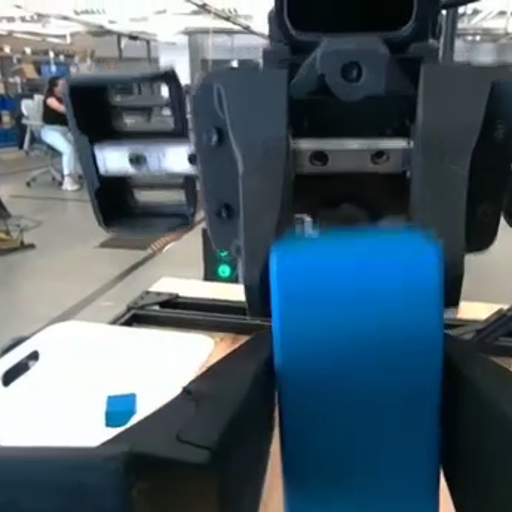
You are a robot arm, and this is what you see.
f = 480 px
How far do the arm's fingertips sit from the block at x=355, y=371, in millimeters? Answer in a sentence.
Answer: Right now, the block at x=355, y=371 is 23 millimeters from the gripper tips.
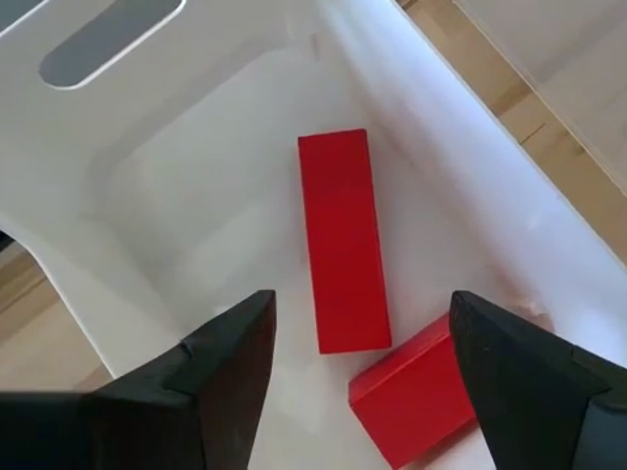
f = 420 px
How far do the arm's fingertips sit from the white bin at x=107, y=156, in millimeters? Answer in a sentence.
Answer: Right now, the white bin at x=107, y=156 is 149 millimeters from the gripper tips.
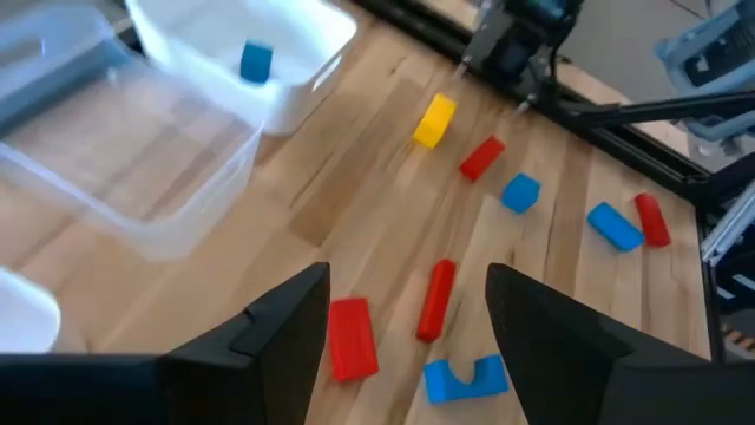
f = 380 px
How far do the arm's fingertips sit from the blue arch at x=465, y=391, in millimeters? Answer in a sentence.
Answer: Right now, the blue arch at x=465, y=391 is 235 millimeters from the gripper tips.
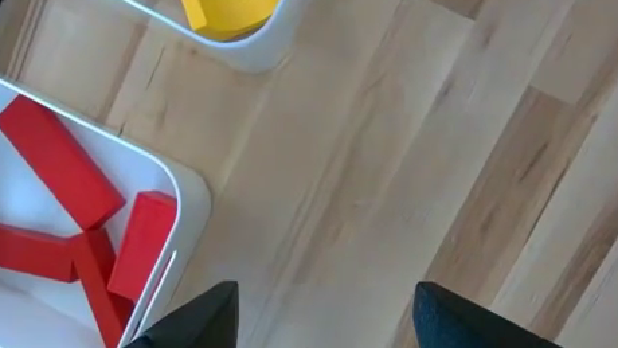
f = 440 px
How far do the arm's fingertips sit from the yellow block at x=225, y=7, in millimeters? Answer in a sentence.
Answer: Right now, the yellow block at x=225, y=7 is 205 millimeters from the gripper tips.
